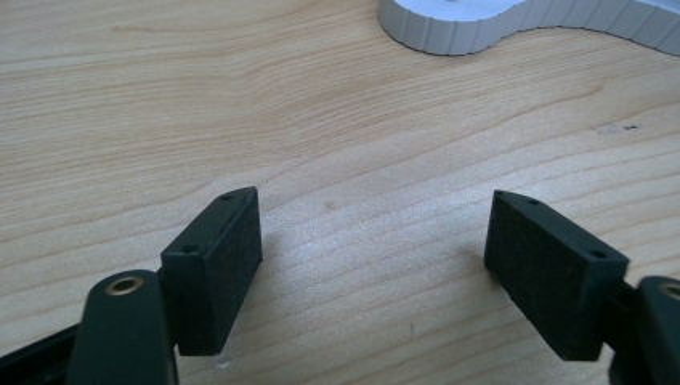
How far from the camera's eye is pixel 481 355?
128mm

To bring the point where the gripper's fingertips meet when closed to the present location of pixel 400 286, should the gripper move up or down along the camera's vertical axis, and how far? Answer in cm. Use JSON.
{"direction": "down", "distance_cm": 3.0}

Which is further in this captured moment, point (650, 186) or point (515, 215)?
point (650, 186)

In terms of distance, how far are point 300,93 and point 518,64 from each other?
129mm

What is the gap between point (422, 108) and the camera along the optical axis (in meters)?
0.18

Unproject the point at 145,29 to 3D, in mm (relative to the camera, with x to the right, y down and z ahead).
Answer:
(-116, -97, 206)

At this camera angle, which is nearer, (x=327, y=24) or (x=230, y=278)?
(x=230, y=278)

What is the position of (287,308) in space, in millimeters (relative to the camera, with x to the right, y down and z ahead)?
(-20, 44, 132)

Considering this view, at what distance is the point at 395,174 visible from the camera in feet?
0.54

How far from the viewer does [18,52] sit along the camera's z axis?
0.635 ft

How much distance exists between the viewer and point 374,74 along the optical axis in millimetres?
196

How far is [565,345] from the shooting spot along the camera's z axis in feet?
0.27

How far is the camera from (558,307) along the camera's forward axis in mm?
84

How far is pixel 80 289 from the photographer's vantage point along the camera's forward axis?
134 mm

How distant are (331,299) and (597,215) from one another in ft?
0.42

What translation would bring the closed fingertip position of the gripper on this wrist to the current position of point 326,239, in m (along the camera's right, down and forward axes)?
(-0.015, 0.012, 0.033)

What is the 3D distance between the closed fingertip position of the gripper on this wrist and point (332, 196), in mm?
45

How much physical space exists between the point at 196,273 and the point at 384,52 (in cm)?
17.9

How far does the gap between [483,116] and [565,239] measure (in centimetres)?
11.6

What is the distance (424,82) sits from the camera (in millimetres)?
194

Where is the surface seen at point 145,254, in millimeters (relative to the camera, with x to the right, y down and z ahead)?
(-80, 25, 141)

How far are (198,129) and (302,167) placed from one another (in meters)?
0.06

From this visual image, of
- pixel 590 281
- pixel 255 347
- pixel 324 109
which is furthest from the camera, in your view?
pixel 324 109

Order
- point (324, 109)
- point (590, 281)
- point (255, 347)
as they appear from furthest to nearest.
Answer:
1. point (324, 109)
2. point (255, 347)
3. point (590, 281)

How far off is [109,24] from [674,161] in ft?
1.04

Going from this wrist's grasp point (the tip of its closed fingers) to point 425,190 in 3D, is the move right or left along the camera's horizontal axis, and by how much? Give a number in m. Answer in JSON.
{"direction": "right", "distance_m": 0.030}

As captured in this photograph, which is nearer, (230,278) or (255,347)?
(230,278)
